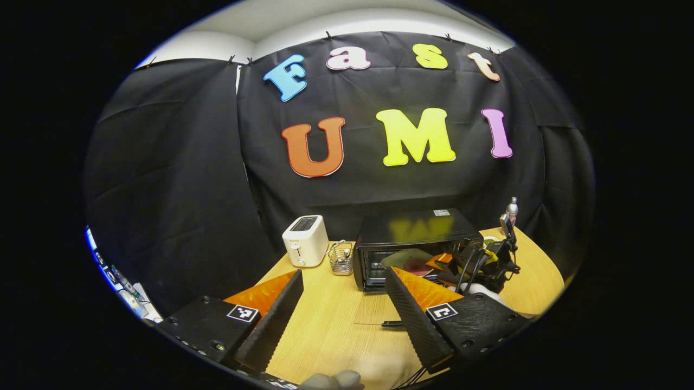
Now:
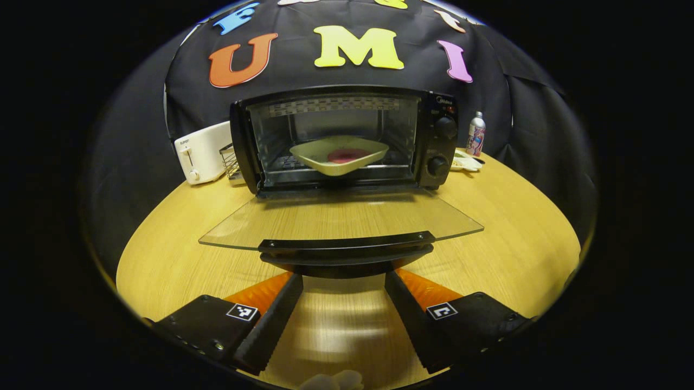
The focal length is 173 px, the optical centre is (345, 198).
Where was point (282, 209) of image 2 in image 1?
[376, 297]
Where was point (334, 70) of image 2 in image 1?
[400, 168]
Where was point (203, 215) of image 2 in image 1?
[318, 295]
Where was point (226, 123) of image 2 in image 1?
[319, 218]
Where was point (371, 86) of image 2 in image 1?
[437, 242]
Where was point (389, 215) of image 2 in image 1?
hidden
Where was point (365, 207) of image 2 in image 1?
hidden
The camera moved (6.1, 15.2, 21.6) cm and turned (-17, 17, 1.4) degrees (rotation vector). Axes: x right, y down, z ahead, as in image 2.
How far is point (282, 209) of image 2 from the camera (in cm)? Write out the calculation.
Same point in image 1: (376, 297)
Lens distortion: too large to triangulate
Estimated depth ≈ 25.2 cm
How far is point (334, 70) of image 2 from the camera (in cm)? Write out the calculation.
Same point in image 1: (400, 168)
Lens distortion: too large to triangulate
Estimated depth ≈ 42.9 cm
